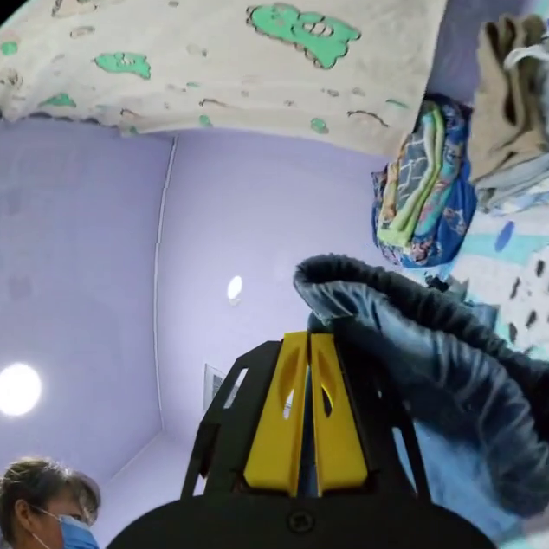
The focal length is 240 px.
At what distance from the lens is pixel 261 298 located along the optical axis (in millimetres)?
1830

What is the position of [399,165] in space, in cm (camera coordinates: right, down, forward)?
(42.5, -41.2, 78.2)

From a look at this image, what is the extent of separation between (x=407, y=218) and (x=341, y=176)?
0.962 metres

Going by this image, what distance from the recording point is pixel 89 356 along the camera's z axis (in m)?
1.713

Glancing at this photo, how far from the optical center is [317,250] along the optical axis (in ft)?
5.289

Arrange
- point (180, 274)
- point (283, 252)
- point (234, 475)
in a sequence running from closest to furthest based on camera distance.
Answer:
point (234, 475), point (283, 252), point (180, 274)

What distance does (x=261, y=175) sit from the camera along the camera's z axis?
1.679 metres

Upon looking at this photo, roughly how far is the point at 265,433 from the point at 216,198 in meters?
1.941

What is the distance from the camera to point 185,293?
213.1 centimetres

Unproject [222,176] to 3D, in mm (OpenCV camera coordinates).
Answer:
(-397, -743, 1800)

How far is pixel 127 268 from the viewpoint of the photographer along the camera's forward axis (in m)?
1.970

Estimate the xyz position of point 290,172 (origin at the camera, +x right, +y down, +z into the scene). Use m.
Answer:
(0.091, -0.680, 1.597)

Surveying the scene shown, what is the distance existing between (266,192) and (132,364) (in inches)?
80.86

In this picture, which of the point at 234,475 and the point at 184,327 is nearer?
the point at 234,475

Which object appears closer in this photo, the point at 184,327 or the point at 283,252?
the point at 283,252

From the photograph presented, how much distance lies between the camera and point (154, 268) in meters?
2.255

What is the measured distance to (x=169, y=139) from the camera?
1.930 metres

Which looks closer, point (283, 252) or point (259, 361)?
point (259, 361)

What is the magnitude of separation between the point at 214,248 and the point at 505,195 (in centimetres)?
183.3

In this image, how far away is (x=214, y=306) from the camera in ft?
6.621

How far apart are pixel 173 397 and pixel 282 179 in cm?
262.9

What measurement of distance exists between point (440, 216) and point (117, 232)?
82.64 inches

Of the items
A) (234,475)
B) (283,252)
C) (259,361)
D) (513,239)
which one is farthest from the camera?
(283,252)
